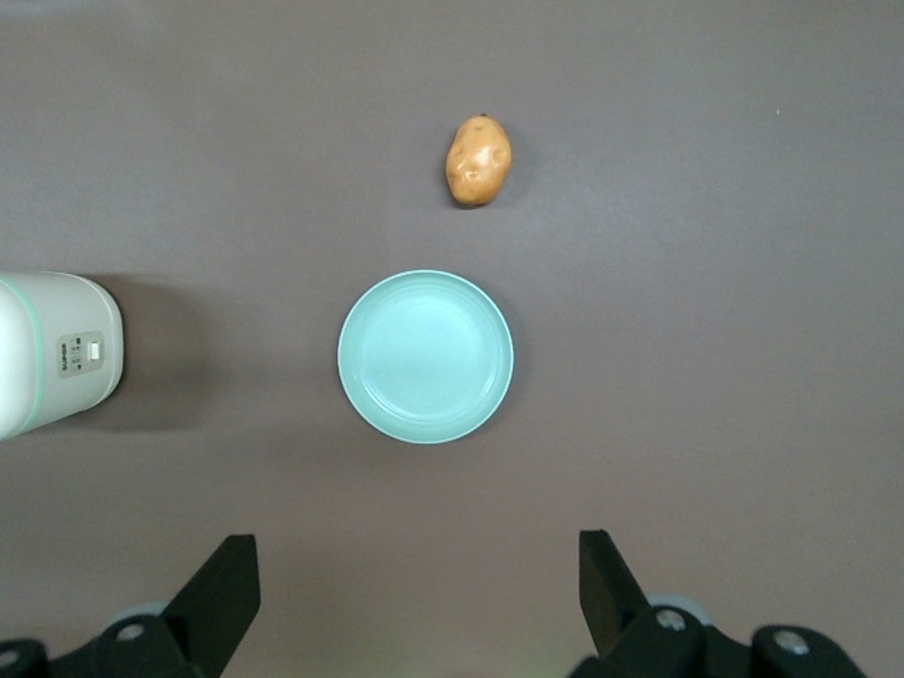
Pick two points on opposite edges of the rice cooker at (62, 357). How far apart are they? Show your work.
Real size ~ 15.0 cm
Endpoints: (62, 274), (62, 417)
Apparent size = 417 - 274 = 143 px
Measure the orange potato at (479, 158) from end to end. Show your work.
Real size ~ 9.1 cm
Endpoints: (459, 203), (496, 122)
Apparent size = sqrt((496 - 459)**2 + (203 - 122)**2) = 89 px
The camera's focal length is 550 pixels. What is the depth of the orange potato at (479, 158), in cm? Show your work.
Depth = focal length * real size / apparent size = 550 * 9.1 / 89 = 56.2 cm
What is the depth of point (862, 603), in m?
0.66
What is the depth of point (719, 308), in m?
0.62
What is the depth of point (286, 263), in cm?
63.0
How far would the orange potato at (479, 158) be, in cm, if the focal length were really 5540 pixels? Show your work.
Depth = focal length * real size / apparent size = 5540 * 9.1 / 89 = 566.4 cm
